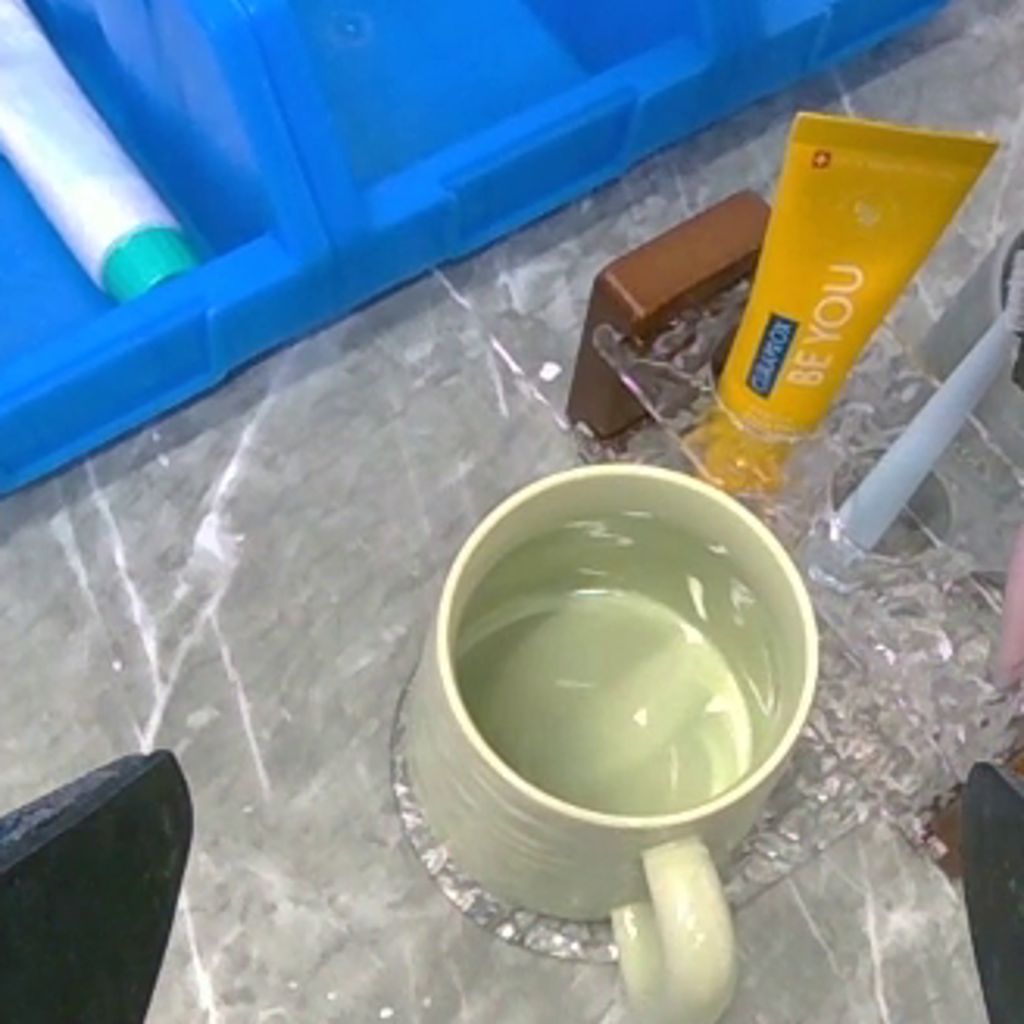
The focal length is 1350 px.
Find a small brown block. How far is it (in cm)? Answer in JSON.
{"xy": [697, 257], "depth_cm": 37.4}
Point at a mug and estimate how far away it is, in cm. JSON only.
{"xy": [622, 647], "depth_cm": 39.9}
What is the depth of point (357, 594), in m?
0.405
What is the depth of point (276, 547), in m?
0.407
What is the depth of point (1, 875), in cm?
10.7
